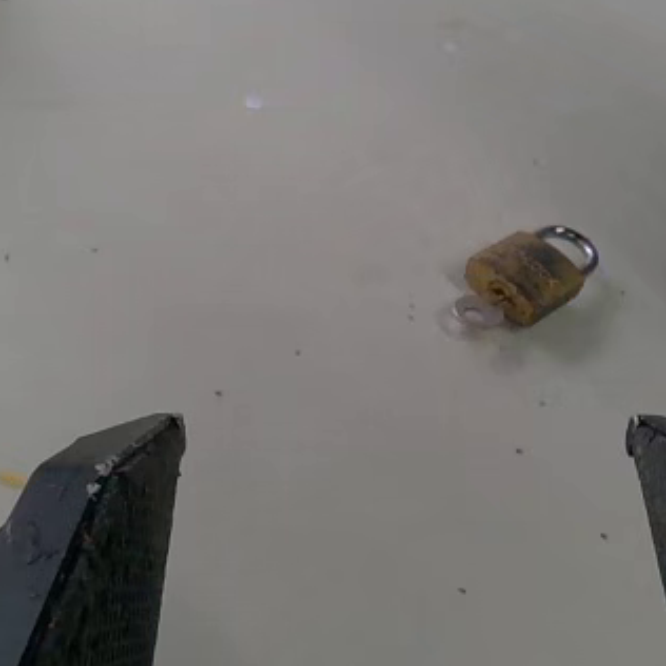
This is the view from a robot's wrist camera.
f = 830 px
Input: The brass padlock less wide than 1 centimetre? Answer yes or no.
Output: no
Input: Estimate depth: the brass padlock. Use cm. Roughly is fine.
Output: roughly 22 centimetres
